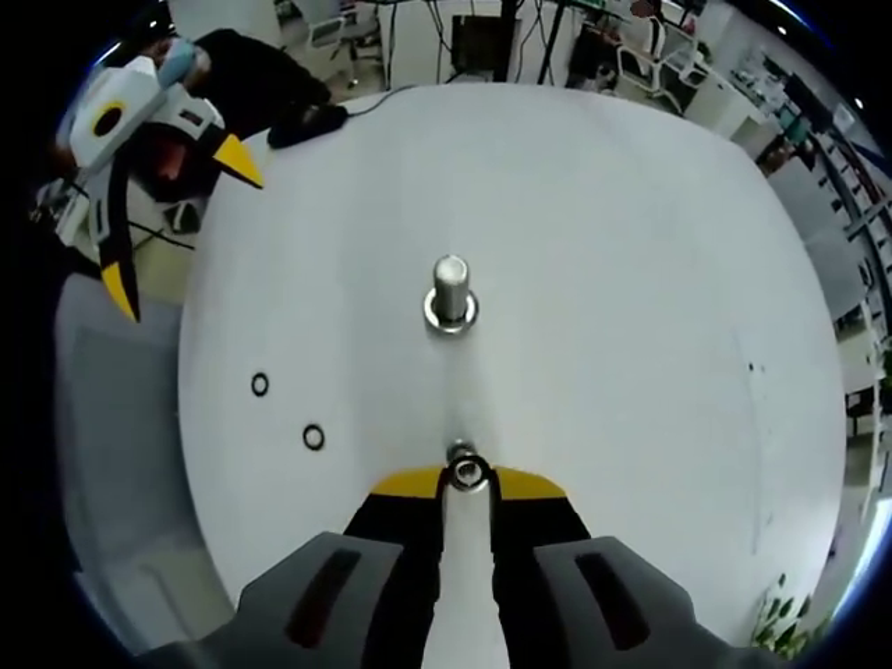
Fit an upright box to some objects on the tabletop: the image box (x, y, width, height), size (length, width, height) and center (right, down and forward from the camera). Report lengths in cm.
- silver metal cylinder: [432, 255, 38, 68]; [2.0, 1.8, 6.6]; [0.3, -2.0, 17.6] cm

